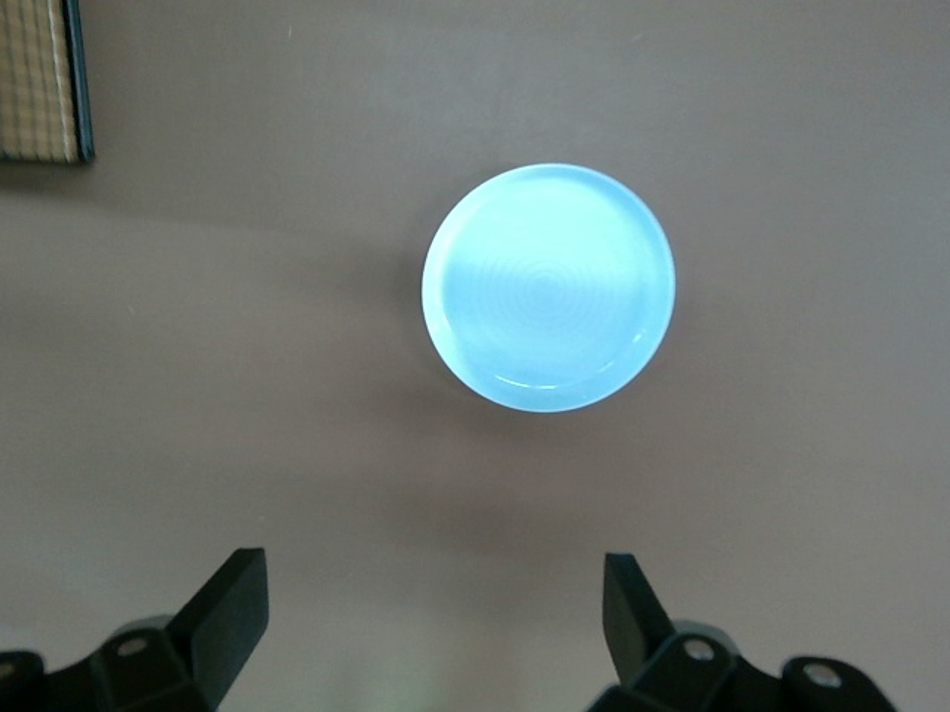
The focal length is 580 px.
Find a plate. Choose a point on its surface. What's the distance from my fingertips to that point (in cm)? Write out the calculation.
Where the fingertips would meet: at (440, 567), depth: about 16.4 cm
Plate: at (549, 278), depth: about 43.1 cm
Forward = object depth - fingertip depth = 43.1 - 16.4 = 26.7 cm
Right of the fingertips: about 6.4 cm
Down from the fingertips: about -12.0 cm
Straight-line distance = sqrt(forward^2 + right^2 + down^2) = sqrt(26.7^2 + 6.4^2 + (-12.0)^2) = 30.0 cm
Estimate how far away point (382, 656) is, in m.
0.54
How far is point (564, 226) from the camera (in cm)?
41.9
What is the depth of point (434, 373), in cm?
45.8
